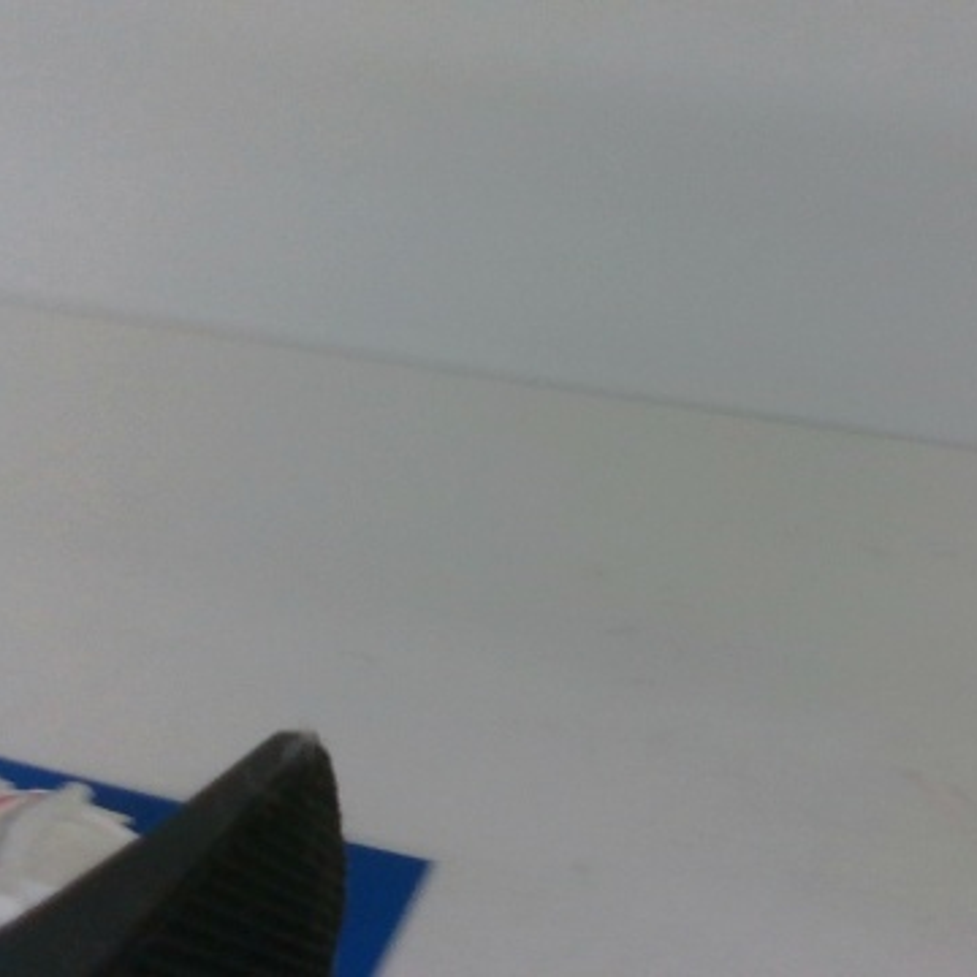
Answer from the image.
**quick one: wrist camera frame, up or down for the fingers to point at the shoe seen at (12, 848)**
down

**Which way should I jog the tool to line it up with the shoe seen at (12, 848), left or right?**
left

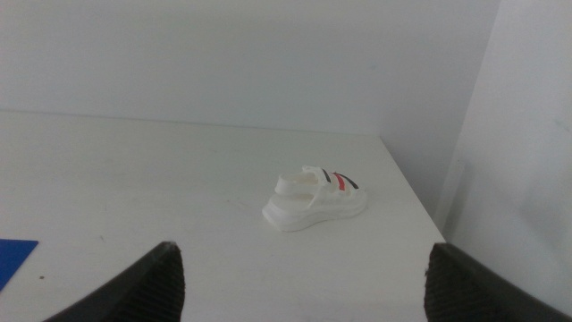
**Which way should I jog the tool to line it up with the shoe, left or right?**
right

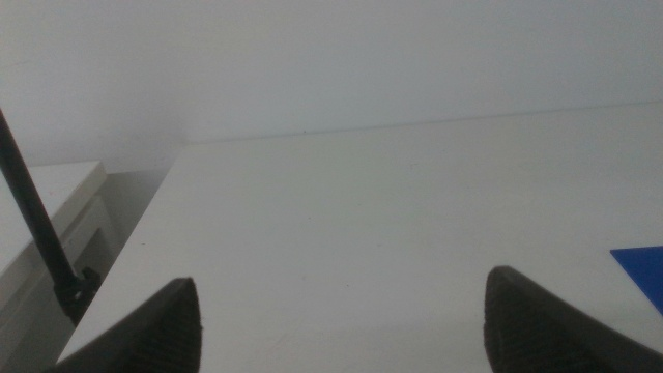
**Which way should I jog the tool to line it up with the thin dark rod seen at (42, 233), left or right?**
left

